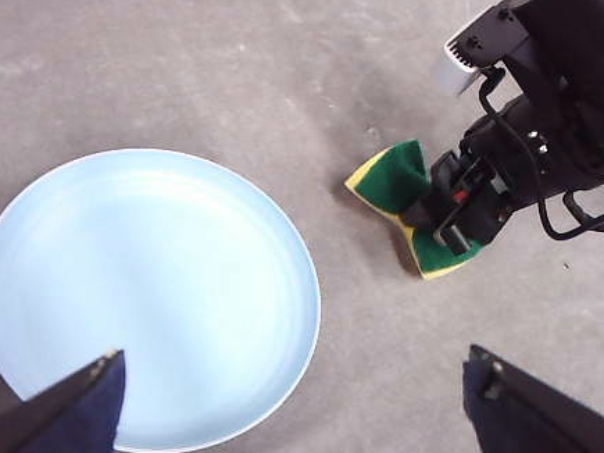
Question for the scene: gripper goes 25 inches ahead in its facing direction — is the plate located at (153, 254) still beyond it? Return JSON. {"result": false}
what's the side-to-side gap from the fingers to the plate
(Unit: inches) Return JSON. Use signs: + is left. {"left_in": 3.6}
